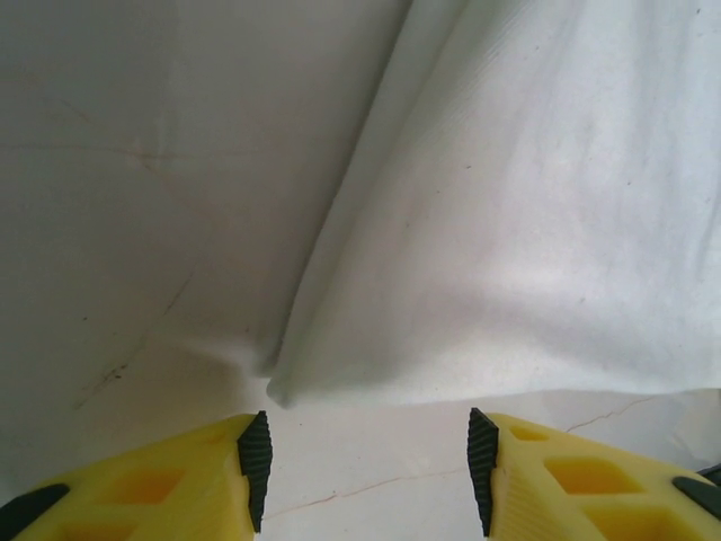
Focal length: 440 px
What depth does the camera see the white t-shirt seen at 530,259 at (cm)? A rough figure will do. Approx. 13 centimetres
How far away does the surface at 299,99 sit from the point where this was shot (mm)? Approx. 77 millimetres
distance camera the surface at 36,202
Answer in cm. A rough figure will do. Approx. 6 centimetres
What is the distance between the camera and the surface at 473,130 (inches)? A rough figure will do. Approx. 4 inches
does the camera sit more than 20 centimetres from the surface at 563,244 No
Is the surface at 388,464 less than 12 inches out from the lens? Yes
